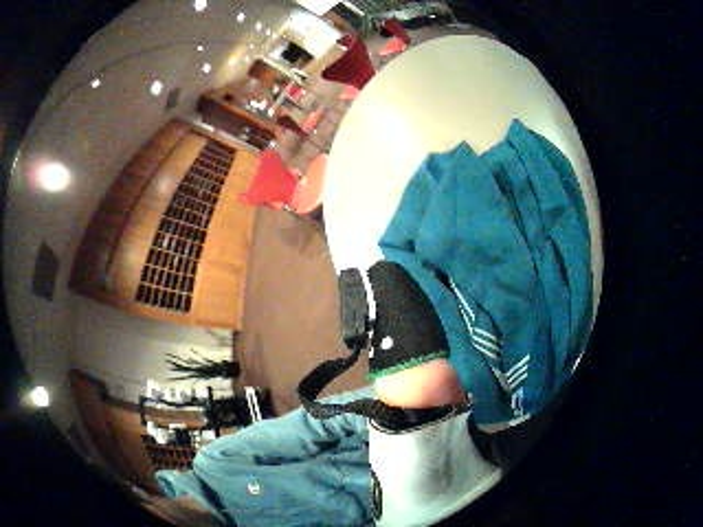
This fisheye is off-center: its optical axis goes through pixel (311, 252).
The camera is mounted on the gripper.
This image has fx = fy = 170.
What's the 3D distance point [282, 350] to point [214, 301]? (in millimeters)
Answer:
1422 mm
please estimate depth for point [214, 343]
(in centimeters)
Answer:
229.6 cm
